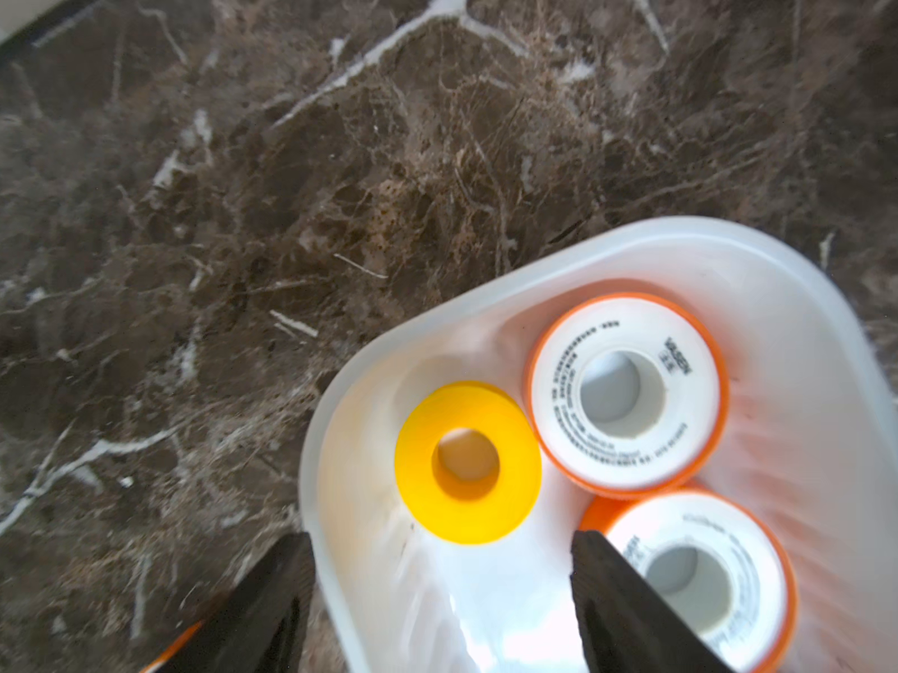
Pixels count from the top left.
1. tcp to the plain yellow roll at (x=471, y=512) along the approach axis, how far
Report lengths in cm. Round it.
~4 cm.
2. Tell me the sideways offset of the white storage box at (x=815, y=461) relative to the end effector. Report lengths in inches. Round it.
5 in to the right.
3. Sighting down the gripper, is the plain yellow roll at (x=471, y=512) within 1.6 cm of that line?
No.
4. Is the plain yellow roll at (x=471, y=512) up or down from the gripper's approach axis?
Down.
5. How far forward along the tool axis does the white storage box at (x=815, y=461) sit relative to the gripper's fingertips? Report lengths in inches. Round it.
~1 in.
